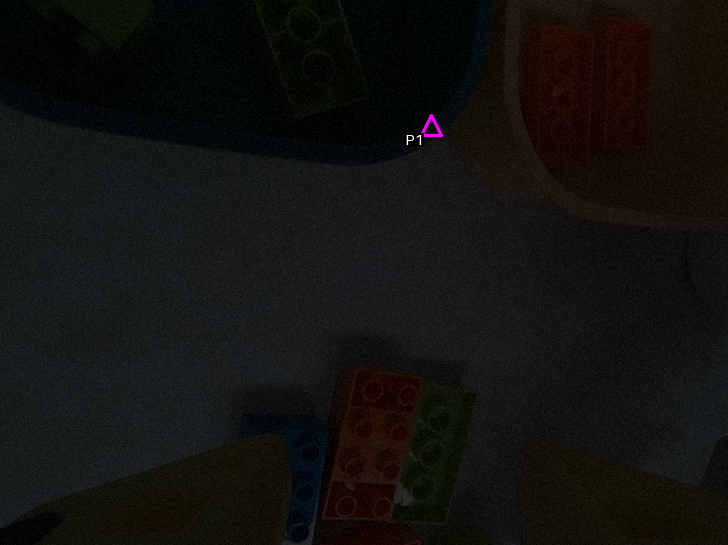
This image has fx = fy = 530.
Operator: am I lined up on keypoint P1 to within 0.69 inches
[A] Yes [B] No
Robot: [B] No
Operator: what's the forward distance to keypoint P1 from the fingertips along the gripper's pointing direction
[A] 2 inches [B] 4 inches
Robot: [B] 4 inches
